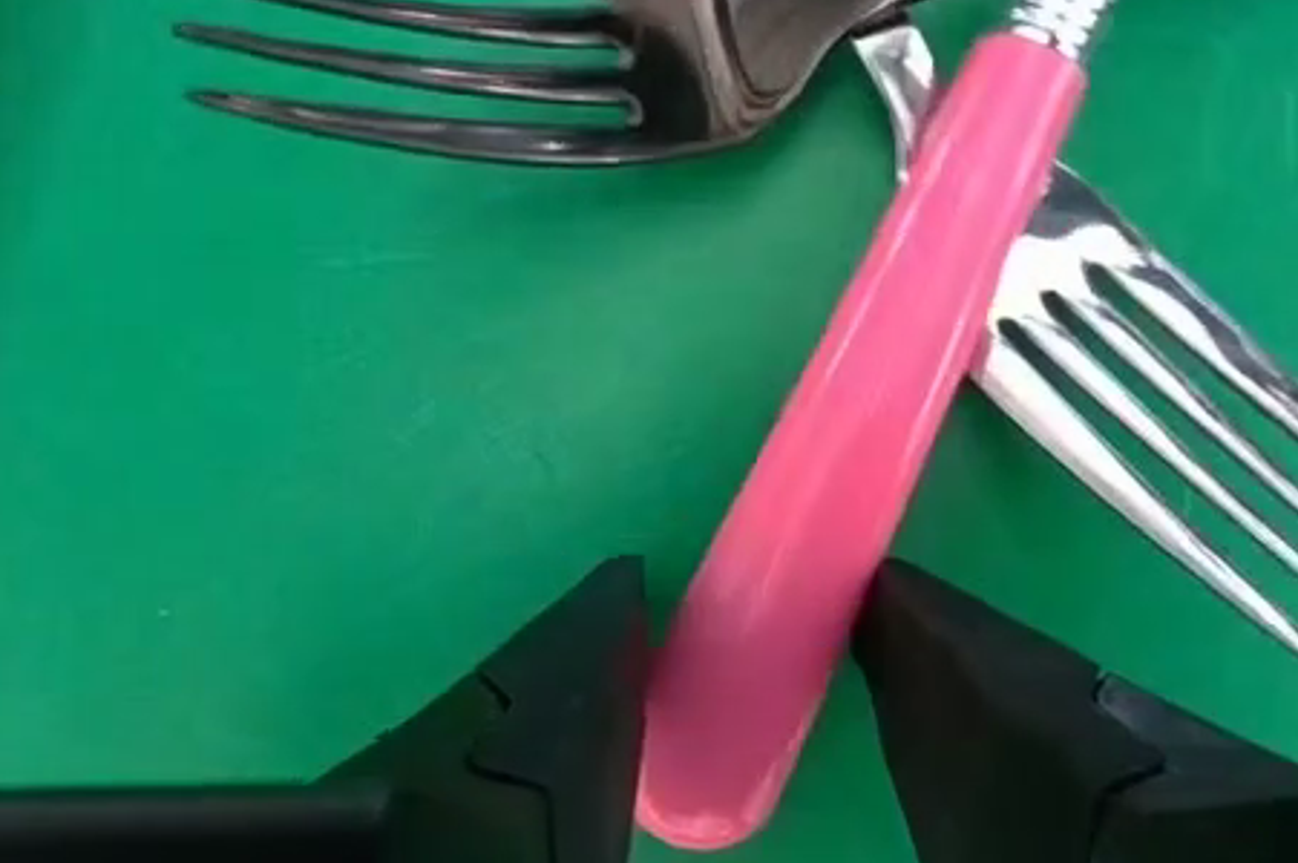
What's the end-to-end length of the pink-red plastic fork handle near (824, 490)? Give it in cm. A rough figure will do. Don't use digits.
eight centimetres
